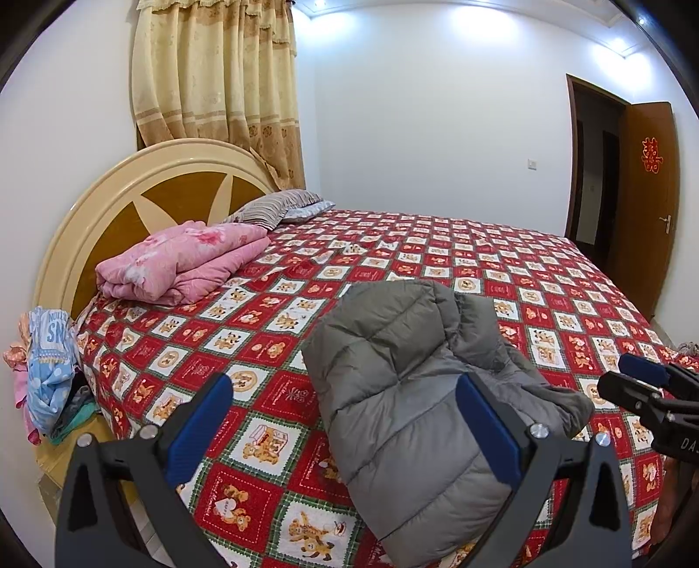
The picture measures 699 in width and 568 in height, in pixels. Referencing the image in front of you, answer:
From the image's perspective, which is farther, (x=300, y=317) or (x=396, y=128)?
(x=396, y=128)

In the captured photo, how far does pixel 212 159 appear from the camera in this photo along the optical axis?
115.3 centimetres

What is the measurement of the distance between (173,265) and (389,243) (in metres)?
0.743

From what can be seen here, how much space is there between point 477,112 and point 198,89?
6.879 ft

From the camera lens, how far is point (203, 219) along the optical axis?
4.016 ft

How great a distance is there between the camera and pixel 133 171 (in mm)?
731

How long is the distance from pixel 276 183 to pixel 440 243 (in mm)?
1235

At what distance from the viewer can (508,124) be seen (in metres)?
1.597

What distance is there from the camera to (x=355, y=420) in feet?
0.680

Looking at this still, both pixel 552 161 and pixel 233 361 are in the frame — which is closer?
pixel 233 361

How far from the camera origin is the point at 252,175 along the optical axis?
1.488 metres

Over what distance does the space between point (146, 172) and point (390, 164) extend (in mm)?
1987

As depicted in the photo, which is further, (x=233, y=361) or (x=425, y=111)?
(x=425, y=111)

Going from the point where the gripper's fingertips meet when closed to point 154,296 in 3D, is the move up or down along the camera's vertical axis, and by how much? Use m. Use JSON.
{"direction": "up", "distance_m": 0.037}

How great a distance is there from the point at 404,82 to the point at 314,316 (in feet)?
7.686

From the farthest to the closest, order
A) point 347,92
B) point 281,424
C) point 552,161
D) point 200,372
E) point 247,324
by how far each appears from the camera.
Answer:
point 347,92
point 552,161
point 247,324
point 200,372
point 281,424

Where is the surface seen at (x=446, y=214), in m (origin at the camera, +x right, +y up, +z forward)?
(0.942, 0.745, 2.208)

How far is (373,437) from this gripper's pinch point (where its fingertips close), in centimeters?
10.3

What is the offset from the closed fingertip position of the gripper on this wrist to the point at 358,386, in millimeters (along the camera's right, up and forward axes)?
(15, -43, 94)

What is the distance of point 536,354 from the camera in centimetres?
38.8

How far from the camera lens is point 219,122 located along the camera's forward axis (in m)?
1.133

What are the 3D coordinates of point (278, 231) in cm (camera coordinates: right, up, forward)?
(-30.7, 32.2, 125.8)

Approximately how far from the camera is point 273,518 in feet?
0.658

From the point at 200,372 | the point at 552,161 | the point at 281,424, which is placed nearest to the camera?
the point at 281,424

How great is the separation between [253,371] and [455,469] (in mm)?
343

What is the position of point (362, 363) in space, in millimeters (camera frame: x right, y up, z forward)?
(19, -59, 236)

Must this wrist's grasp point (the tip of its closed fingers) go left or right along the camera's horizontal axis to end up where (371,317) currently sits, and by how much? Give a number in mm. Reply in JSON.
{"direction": "right", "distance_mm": 29}
